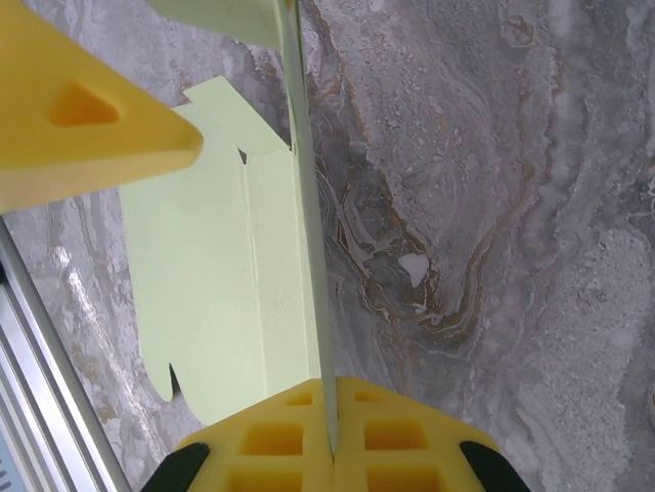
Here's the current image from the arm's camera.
**how far the thin card at (216, 267) from the spot at (267, 292)
Use mm. Number only.**
44

**i need the depth for the thin card at (216, 267)
Use mm. Number only.**
281

**How far into the scene is the spot at (619, 100), counting from the camera? Use mm. Number only.**
233

**What depth would a depth sensor at the camera report for the spot at (563, 406)? Use mm. Number only.**
242

**Could you check which is nearer to the camera, the spot at (81, 204) or the spot at (399, 78)?**
spot at (399, 78)

**Tell which is farther away: the spot at (596, 361) or the spot at (112, 326).**
spot at (112, 326)

**In this picture, how far from the camera is the spot at (267, 292)? Use mm. Number only.**
266

